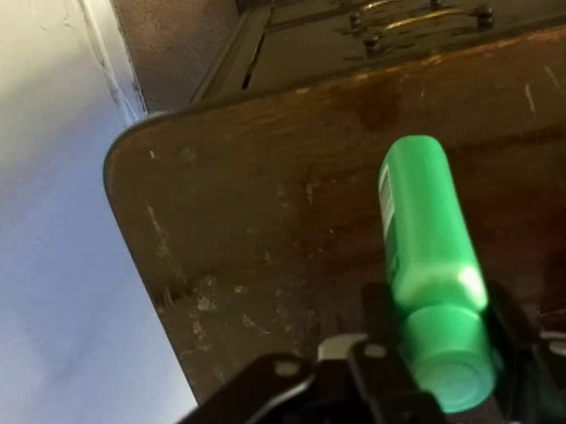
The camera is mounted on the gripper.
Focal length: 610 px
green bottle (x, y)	<427, 204>
